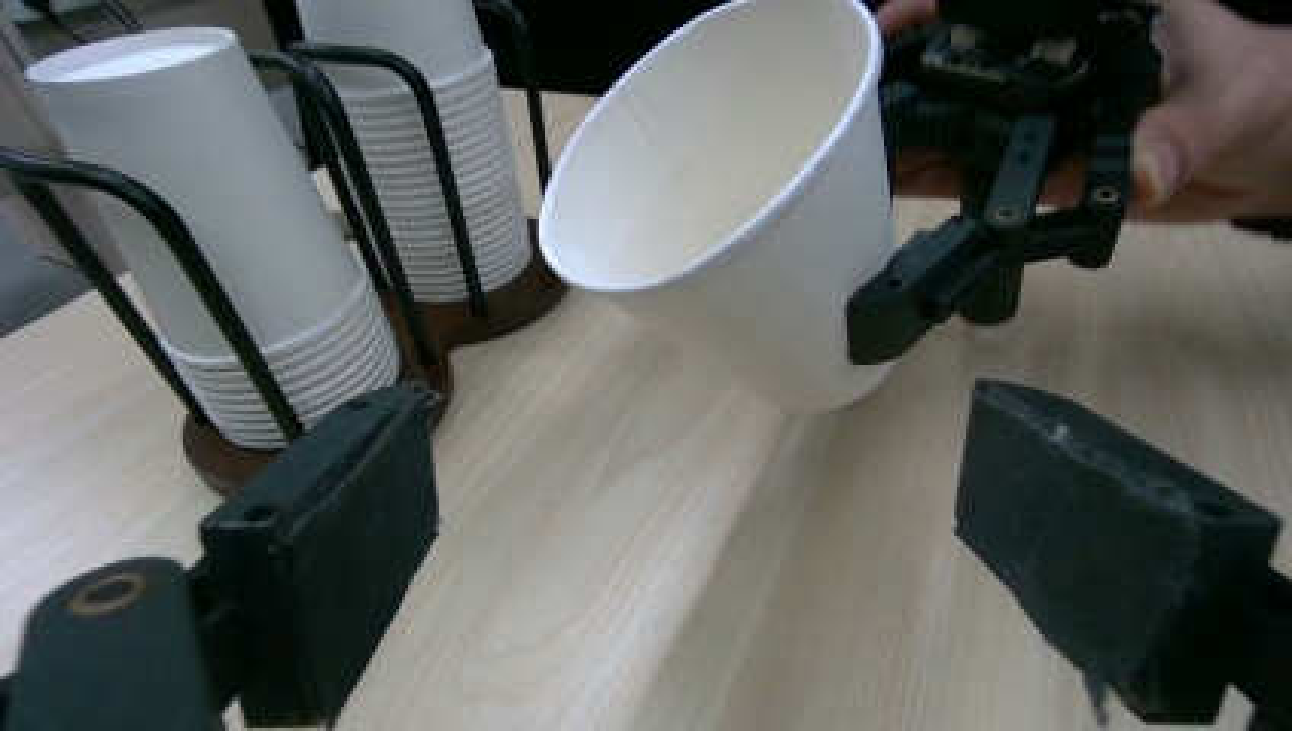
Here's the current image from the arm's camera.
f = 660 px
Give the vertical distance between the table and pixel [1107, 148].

117 millimetres.

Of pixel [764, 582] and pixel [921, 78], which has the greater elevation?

Pixel [921, 78].

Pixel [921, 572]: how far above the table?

0 millimetres.

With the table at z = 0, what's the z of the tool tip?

110 millimetres.

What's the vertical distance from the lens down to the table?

191 millimetres.

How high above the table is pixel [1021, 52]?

127 millimetres.

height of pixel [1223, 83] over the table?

123 millimetres.

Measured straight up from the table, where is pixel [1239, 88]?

122 millimetres.

